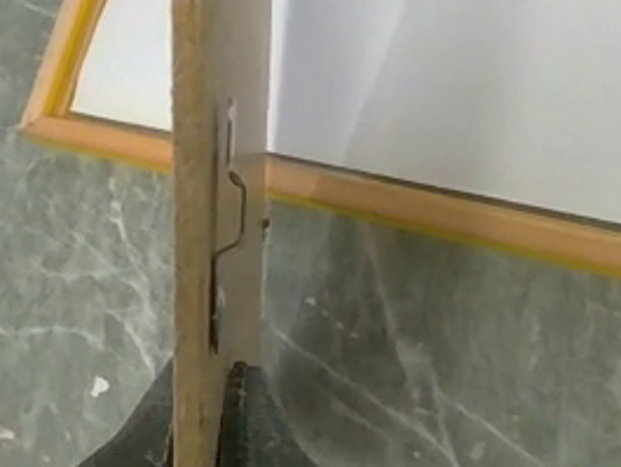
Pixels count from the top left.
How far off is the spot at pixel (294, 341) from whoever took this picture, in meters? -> 0.519 m
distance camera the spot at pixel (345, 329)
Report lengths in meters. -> 0.509 m
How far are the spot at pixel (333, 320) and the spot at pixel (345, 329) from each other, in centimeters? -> 0.8 cm
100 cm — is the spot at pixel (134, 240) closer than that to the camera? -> Yes
